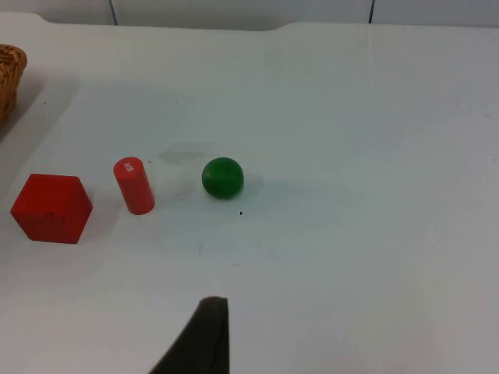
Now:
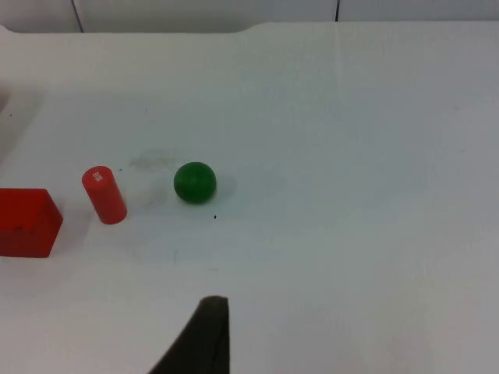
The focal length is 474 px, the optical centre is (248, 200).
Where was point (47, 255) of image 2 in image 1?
[76, 242]
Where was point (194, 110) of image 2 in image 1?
[224, 106]
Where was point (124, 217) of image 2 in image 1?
[151, 209]
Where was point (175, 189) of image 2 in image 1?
[202, 184]
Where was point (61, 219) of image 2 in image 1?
[91, 207]
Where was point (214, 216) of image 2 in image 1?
[240, 213]
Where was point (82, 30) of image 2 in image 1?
[116, 23]
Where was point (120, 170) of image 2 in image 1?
[149, 162]
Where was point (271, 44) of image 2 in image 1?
[303, 43]
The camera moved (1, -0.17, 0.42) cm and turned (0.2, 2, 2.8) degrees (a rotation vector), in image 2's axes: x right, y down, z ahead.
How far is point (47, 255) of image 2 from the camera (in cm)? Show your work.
In image 1: (76, 242)
Lens distortion: small
With the camera's turn undone = (76, 242) rotated by (-0.2, -2, -2.8) degrees = (59, 253)
Parallax in x = 59 - 47 = 12 px
Pixels from centre = 59 - 248 = -189 px
Depth = (focal length * move right - pixels from centre * move ahead) / parallax = (474 * 1 - (-189) * 0.42) / 12 = (474 - (-79.38)) / 12 = 553.38 / 12 = 46.1 cm
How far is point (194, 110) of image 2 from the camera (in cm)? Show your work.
In image 1: (224, 106)
Lens distortion: small
With the camera's turn undone = (224, 106) rotated by (-0.2, -2, -2.8) degrees = (203, 109)
Parallax in x = 203 - 194 = 9 px, too small to triangulate
Depth by eye ~ 60.0 cm
